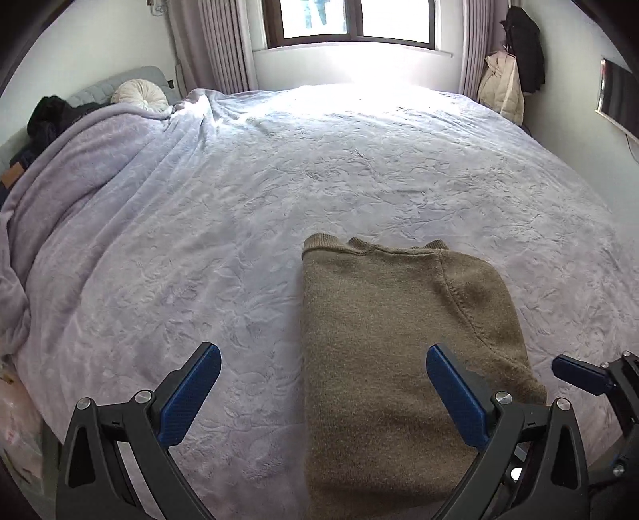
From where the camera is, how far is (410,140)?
54.0 centimetres

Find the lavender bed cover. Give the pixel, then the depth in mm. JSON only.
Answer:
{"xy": [248, 223], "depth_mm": 377}

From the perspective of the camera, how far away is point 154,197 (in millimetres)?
481

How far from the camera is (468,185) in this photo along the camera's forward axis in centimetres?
40.0

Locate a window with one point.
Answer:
[352, 20]

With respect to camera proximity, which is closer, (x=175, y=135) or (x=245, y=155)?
(x=245, y=155)

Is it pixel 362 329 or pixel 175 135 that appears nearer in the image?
pixel 362 329

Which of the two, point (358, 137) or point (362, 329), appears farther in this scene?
point (358, 137)

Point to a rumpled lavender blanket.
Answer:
(72, 192)

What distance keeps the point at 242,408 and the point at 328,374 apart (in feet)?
0.308

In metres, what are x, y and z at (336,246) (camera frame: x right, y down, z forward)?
(0.017, -0.029, 0.283)

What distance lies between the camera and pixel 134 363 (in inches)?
8.65

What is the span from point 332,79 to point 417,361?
6.428ft

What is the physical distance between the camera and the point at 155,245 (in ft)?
1.195

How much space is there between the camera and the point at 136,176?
0.516m

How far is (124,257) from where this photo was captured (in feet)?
1.139

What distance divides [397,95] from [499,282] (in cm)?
110.3

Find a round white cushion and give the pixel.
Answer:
(139, 93)

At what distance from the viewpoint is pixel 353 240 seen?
0.302 metres

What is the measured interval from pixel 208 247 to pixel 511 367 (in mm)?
401

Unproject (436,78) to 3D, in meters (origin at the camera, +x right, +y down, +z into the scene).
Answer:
(0.895, -1.489, 1.309)

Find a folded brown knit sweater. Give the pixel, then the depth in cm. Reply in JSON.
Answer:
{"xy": [383, 343], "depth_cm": 19.1}
